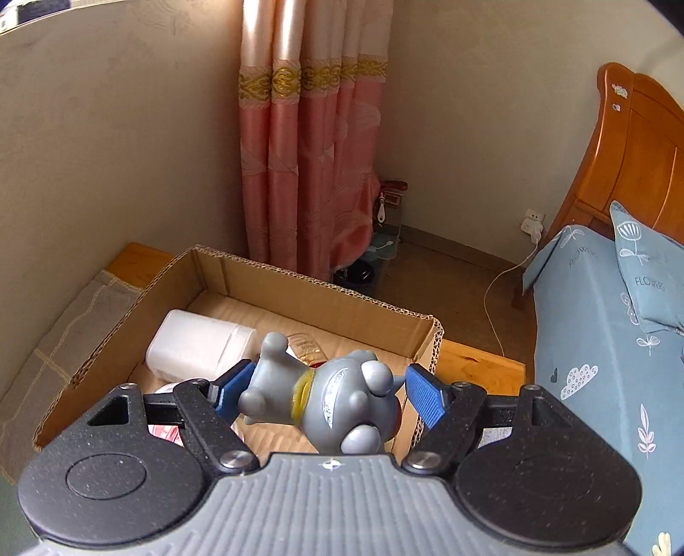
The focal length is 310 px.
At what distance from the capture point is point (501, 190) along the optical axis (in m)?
1.030

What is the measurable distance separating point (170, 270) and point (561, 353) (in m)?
0.869

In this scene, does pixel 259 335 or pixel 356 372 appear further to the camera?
pixel 259 335

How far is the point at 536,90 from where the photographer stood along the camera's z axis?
2.381 feet

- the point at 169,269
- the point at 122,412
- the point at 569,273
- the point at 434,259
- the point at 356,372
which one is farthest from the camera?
the point at 434,259

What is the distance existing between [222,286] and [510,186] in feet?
3.650

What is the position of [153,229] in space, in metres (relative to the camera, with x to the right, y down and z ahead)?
(-0.285, -0.104, 0.449)

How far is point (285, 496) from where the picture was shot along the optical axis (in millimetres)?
46

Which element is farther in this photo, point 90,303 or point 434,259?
point 434,259

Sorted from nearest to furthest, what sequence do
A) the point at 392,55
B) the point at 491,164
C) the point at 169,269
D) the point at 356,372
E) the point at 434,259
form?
the point at 356,372 → the point at 169,269 → the point at 392,55 → the point at 491,164 → the point at 434,259

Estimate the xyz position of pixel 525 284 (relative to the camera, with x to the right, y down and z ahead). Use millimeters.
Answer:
(702, -35, 995)

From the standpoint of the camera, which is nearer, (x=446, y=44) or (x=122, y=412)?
(x=122, y=412)

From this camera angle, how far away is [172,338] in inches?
9.43

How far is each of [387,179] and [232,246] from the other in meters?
0.726

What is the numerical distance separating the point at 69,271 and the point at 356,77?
711 mm

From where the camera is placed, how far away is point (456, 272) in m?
1.221

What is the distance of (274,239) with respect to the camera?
2.200ft

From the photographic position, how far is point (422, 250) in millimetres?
1290

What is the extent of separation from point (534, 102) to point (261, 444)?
1.181 metres

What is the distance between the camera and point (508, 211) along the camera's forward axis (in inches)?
42.21

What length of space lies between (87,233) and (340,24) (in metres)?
0.551

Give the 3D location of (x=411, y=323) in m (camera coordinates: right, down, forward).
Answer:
(0.069, 0.026, 0.266)

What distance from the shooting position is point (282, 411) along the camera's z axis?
0.373 feet
